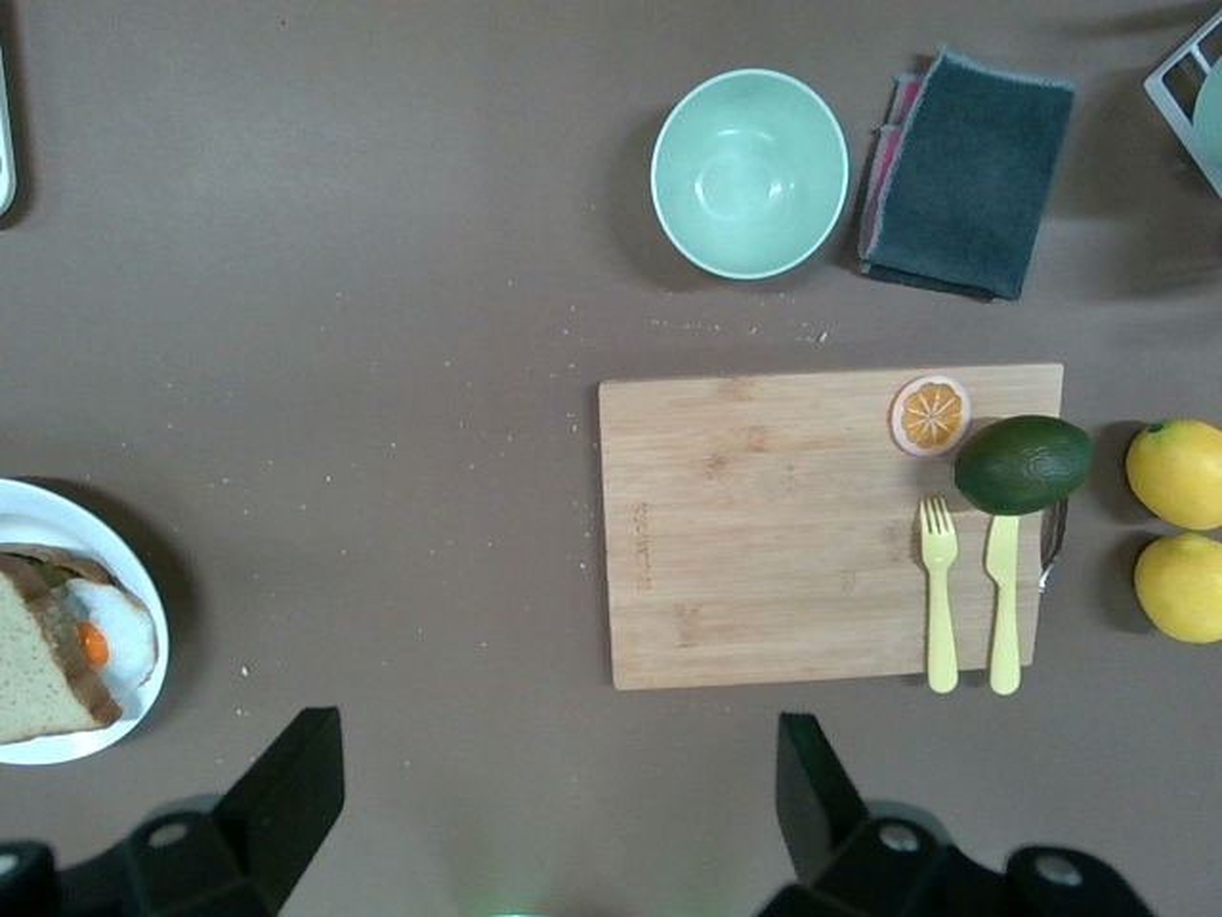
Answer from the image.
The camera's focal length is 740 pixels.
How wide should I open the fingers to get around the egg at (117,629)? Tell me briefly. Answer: That'd be about 48 millimetres.
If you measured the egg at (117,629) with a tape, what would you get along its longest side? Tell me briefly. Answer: I'd say 81 millimetres.
